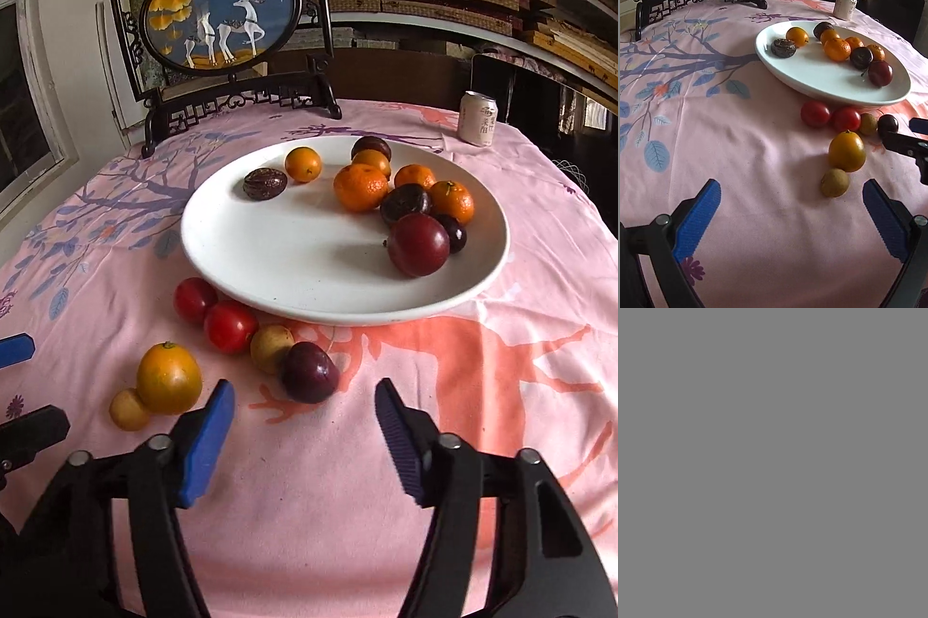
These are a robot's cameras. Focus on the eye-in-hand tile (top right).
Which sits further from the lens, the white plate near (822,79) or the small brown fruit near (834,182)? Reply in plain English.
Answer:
Seen from the camera, of the small brown fruit near (834,182) and the white plate near (822,79) the further one is the white plate.
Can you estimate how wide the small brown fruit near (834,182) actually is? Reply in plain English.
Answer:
The small brown fruit near (834,182) measures 0.9 inches across.
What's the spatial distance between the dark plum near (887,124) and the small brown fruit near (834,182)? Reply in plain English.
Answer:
The dark plum near (887,124) and the small brown fruit near (834,182) are 4.0 inches apart.
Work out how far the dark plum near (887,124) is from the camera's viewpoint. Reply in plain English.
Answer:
The camera is separated from the dark plum near (887,124) by 7.8 inches.
